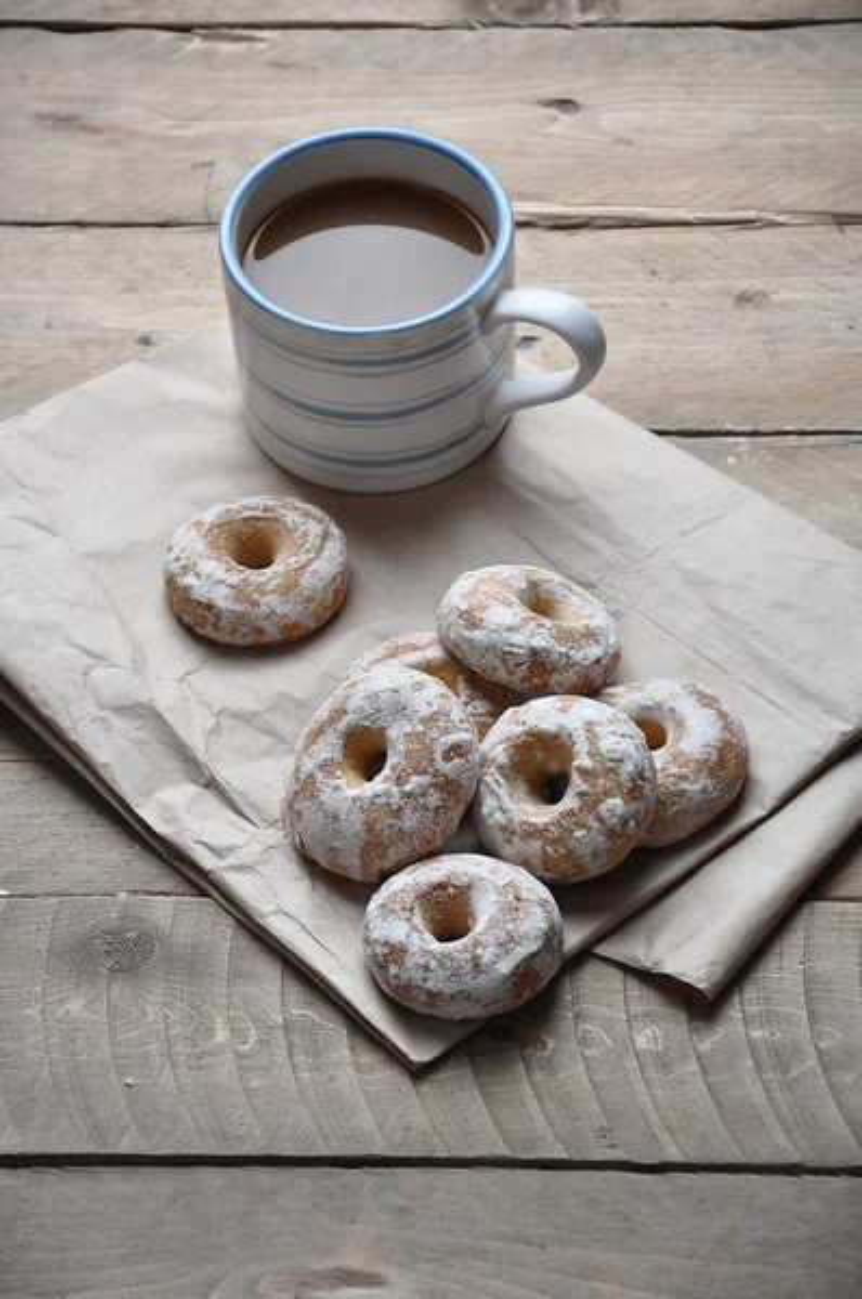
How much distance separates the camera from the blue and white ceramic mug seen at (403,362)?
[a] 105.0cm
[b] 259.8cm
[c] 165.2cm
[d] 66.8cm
d
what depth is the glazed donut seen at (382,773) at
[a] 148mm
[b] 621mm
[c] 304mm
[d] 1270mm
b
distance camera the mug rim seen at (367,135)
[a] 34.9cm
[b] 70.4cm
b
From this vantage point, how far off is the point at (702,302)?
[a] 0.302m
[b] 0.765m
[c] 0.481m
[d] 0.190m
b
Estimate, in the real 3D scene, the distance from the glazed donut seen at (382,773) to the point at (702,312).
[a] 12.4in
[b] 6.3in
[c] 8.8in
c
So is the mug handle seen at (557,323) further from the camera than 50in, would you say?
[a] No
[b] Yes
a
